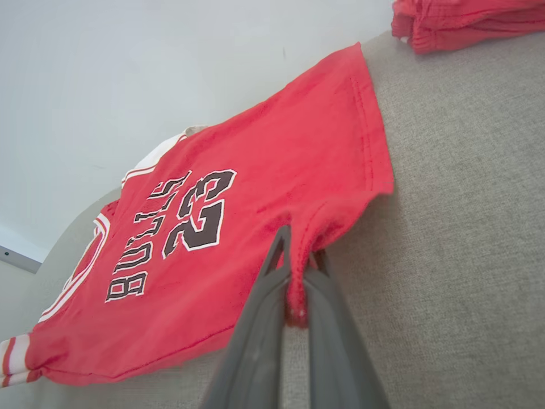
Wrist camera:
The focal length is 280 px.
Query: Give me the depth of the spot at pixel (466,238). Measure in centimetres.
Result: About 13.1 centimetres.
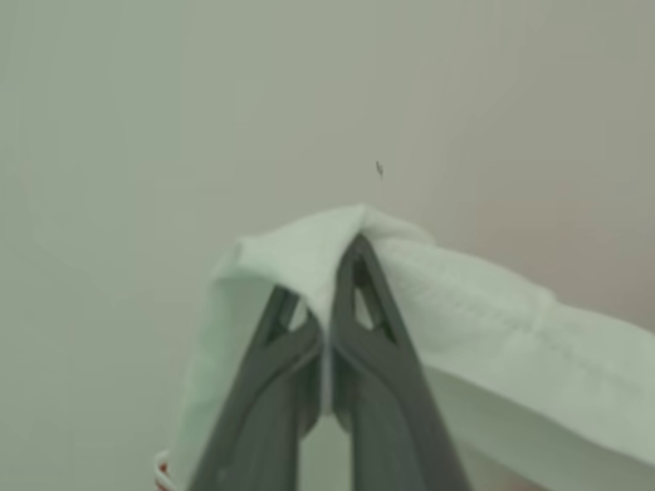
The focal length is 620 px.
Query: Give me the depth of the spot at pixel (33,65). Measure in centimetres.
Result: About 30.7 centimetres.
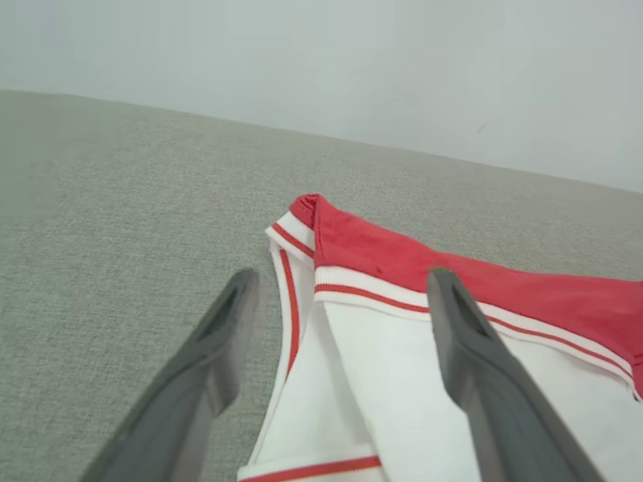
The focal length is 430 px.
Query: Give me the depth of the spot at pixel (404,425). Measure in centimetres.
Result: About 15.8 centimetres.
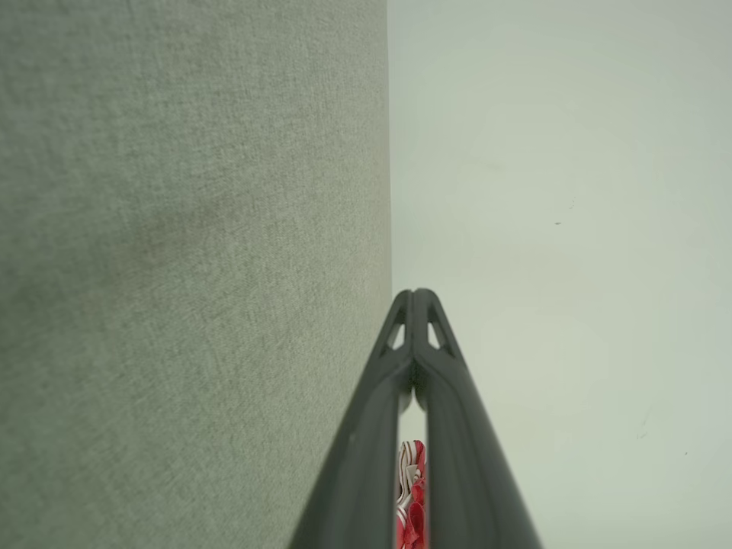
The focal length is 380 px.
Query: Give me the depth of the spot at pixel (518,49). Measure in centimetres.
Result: About 41.2 centimetres.
